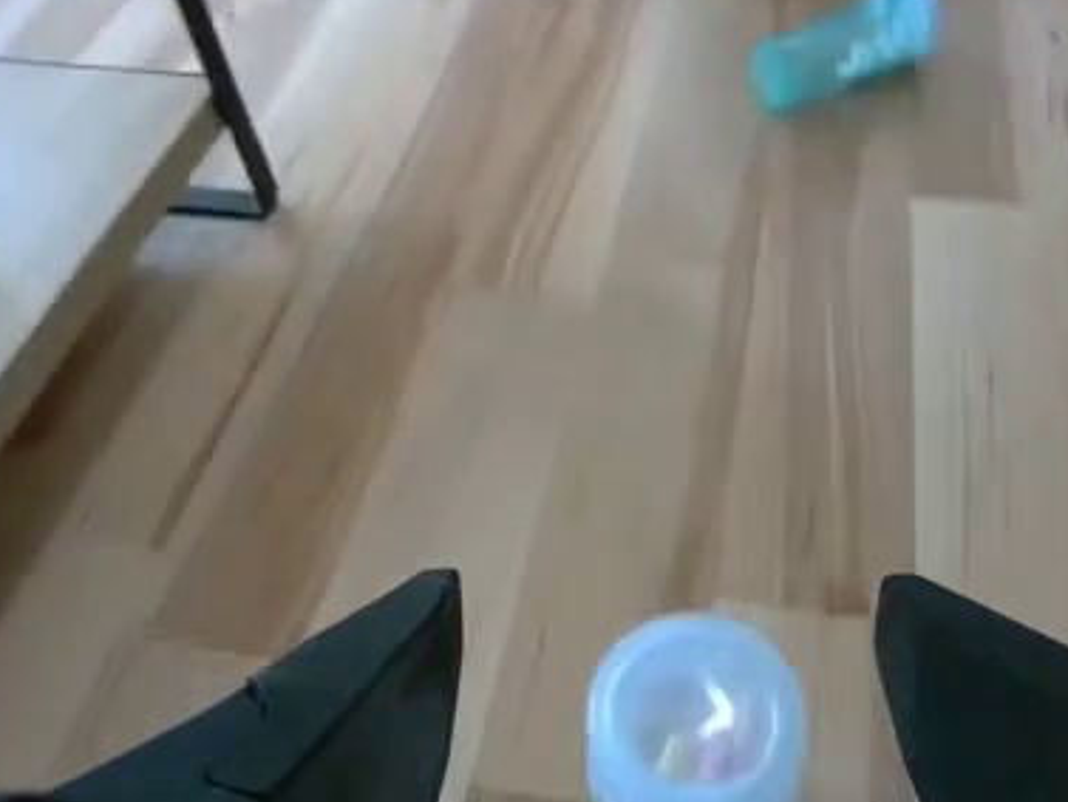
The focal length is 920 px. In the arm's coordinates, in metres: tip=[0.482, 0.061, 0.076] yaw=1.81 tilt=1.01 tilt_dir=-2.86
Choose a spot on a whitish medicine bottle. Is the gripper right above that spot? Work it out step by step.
Whitish medicine bottle: pixel (695, 749)
Going straight down, the gripper lands at: (688, 713)
Offset right in the image ≈ 0.001 m
Offset up in the image ≈ -0.003 m
Image right, in the arm's axes = (cos(yaw), sin(yaw)) = (cos(1.81), sin(1.81)) = (-0.237, 0.972)
Image up, in the arm's axes = (-sin(yaw), cos(yaw)) = (-0.972, -0.237)
Move = offset right × image right + offset up × image up = 0.001 × (-0.237, 0.972) + (-0.003) × (-0.972, -0.237) = (0.003, 0.002) m
Goal = tip + move = (0.482, 0.061) + (0.003, 0.002) = (0.485, 0.063) m
Distance to move = √(0.003² + 0.002²) = 0.004 m
Lined up (within 0.02 m)? 0.004 < 0.02, so yes
